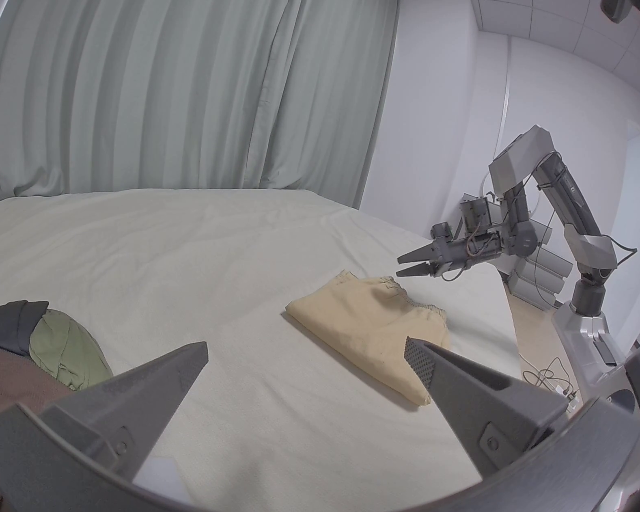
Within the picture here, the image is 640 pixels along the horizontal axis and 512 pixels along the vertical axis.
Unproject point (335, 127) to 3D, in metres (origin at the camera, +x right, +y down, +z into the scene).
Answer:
(0.140, -1.040, 1.533)

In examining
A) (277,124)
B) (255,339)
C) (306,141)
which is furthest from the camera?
(306,141)

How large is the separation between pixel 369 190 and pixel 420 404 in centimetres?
216.3

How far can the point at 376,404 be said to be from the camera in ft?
0.797

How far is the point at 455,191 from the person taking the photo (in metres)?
2.056

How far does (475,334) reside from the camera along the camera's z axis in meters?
0.415

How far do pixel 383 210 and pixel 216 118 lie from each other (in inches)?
71.02

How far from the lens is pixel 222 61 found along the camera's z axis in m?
0.751

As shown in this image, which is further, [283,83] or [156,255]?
[283,83]

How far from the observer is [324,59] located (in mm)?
1143

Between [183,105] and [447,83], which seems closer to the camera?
[183,105]

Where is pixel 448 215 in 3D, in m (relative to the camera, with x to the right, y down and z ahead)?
(1.408, -0.416, 2.095)

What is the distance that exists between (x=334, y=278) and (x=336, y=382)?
259 mm

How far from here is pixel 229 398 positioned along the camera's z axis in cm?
20.3

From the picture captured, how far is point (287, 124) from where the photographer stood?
1.234 meters

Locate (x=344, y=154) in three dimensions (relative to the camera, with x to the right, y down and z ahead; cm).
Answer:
(23.3, -90.8, 176.0)

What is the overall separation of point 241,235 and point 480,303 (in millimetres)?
749

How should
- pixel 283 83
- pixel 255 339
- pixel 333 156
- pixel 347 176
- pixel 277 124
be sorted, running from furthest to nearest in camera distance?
pixel 347 176
pixel 333 156
pixel 277 124
pixel 283 83
pixel 255 339

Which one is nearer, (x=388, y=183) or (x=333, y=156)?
(x=333, y=156)

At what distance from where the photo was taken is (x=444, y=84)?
158.0cm

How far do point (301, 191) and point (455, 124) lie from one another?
1784 mm

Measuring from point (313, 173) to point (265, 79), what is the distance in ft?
2.657

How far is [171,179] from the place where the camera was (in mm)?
900
